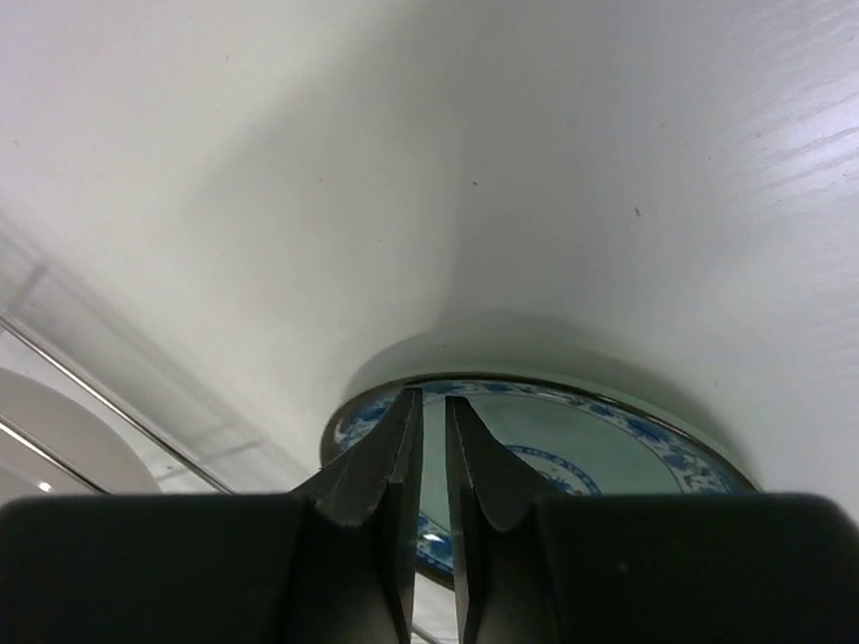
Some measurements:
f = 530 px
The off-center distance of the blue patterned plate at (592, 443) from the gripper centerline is 0.048 m to the right.
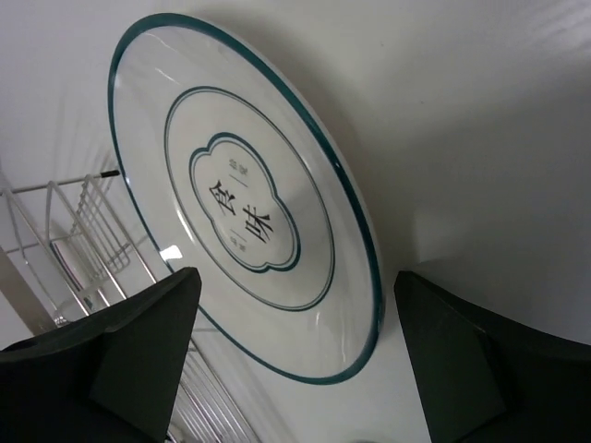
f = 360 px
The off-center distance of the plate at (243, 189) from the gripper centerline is 0.027 m to the left.
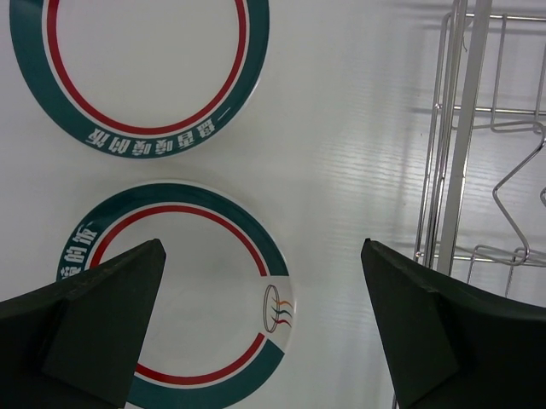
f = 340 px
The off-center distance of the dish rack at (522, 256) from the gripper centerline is 0.206 m to the right.
